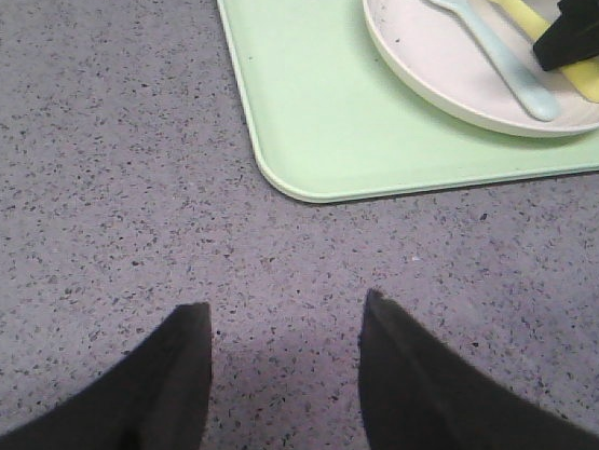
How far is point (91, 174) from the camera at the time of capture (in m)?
0.28

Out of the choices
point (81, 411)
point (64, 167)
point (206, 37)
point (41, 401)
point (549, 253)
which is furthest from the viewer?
point (206, 37)

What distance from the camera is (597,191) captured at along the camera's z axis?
13.05 inches

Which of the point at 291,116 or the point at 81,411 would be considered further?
the point at 291,116

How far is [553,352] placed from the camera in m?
0.27

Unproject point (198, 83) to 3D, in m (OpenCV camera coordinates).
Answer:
(-0.063, -0.088, 0.325)

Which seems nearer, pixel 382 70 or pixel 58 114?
pixel 58 114

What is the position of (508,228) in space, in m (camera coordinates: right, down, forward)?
(0.119, 0.002, 0.307)

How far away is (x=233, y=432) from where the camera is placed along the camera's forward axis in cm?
22.8

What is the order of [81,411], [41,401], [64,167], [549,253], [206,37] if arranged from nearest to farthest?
[81,411], [41,401], [64,167], [549,253], [206,37]

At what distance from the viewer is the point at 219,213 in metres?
0.28

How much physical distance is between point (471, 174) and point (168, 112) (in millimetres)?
183

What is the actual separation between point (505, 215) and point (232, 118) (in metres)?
0.17

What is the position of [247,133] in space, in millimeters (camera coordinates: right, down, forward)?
(-31, -54, 311)

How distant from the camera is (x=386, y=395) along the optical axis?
9.7 centimetres

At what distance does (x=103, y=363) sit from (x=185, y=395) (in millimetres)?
157

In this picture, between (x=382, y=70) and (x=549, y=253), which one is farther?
(x=382, y=70)

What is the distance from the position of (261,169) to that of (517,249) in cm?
14.9

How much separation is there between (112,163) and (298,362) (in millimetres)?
145

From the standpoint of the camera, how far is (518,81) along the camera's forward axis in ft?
1.16

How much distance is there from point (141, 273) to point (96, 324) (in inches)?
1.22

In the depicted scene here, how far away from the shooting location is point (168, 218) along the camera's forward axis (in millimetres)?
274

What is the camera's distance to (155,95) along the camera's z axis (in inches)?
12.38
